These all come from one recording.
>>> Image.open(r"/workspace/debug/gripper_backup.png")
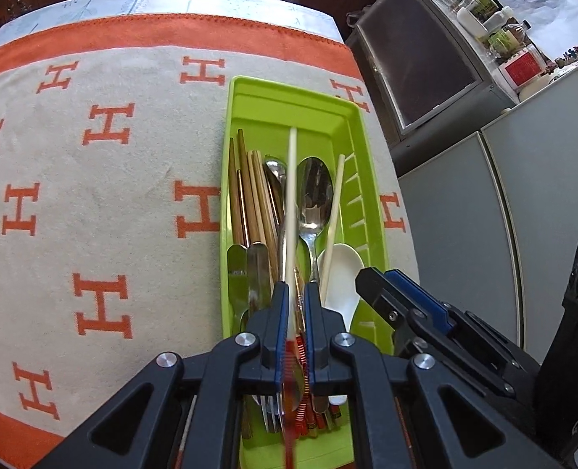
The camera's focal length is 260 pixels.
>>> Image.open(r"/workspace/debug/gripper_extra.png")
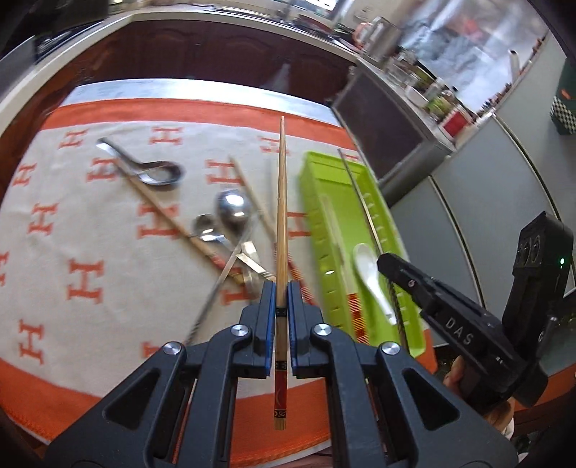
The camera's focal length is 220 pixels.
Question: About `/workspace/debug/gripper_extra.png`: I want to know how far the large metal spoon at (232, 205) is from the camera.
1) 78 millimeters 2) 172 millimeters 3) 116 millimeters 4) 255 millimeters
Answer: 4

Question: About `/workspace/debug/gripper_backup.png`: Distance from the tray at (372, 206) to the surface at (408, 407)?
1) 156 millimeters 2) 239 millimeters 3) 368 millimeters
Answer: 1

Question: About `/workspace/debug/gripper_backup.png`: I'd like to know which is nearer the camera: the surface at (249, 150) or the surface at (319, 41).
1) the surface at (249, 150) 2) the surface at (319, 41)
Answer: 1

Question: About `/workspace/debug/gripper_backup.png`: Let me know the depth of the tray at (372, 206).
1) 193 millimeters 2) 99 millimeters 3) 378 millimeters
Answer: 1

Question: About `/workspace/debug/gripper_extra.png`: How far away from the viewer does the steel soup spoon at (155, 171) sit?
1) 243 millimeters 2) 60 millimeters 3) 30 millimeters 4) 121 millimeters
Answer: 1

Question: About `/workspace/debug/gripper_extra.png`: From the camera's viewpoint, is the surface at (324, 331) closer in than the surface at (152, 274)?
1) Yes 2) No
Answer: 1

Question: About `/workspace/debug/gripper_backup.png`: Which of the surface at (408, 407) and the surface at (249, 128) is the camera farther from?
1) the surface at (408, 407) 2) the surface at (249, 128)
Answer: 2

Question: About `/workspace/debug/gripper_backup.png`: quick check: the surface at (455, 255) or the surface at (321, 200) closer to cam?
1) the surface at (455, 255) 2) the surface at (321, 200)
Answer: 2

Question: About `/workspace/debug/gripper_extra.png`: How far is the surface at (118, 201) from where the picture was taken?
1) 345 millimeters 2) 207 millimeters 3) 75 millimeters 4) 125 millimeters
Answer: 2

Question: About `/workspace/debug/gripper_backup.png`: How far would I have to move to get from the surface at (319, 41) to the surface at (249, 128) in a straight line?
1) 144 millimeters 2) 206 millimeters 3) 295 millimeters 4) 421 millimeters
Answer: 2

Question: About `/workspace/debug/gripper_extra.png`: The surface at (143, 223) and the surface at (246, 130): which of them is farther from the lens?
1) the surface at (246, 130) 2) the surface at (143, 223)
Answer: 1

